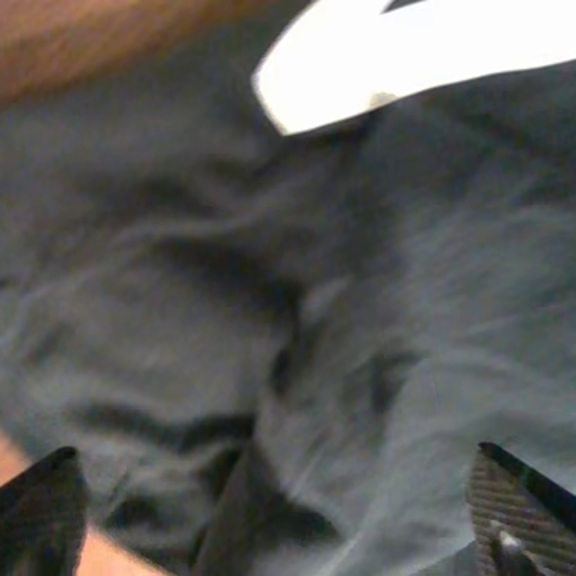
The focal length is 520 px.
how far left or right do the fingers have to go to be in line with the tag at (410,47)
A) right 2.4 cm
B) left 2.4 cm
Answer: A) right 2.4 cm
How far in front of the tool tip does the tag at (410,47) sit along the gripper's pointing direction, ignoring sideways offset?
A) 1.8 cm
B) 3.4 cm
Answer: B) 3.4 cm
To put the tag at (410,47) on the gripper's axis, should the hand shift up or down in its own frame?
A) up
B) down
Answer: A) up
